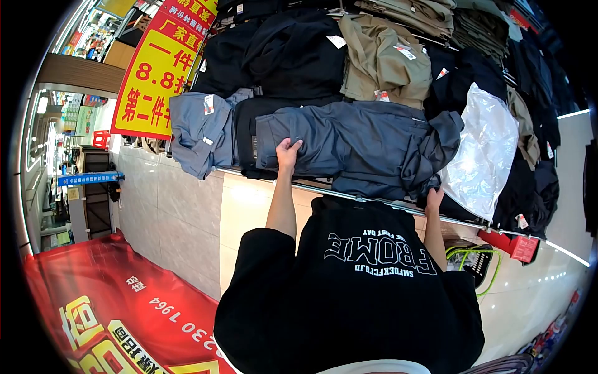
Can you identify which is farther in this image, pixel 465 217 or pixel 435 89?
pixel 465 217

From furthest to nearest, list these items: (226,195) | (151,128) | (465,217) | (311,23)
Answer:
(226,195), (151,128), (465,217), (311,23)

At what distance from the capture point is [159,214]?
1.861m

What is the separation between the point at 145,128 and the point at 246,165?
54.4cm

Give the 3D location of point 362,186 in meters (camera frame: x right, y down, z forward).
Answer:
(0.201, -0.007, 0.675)

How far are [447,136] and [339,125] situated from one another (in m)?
0.376

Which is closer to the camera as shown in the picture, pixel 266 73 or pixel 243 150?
pixel 266 73

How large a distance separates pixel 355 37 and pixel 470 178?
2.128 ft

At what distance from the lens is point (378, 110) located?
0.615 m

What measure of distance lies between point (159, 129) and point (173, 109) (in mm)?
119

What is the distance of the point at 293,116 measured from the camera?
592 mm

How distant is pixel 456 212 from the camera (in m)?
0.558

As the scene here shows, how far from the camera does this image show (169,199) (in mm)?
1781

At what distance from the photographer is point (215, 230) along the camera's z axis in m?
1.698

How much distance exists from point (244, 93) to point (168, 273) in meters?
2.461

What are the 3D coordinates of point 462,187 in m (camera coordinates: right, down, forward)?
(0.555, -0.002, 0.512)

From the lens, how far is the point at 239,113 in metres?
0.684

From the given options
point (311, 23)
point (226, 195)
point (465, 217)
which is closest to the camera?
point (311, 23)

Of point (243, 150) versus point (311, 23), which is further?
point (243, 150)

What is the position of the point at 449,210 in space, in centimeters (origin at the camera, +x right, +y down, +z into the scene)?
(53.7, 8.2, 57.1)

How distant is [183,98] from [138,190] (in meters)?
2.266

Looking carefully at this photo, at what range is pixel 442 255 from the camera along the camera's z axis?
15.61 inches

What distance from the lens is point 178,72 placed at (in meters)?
0.659
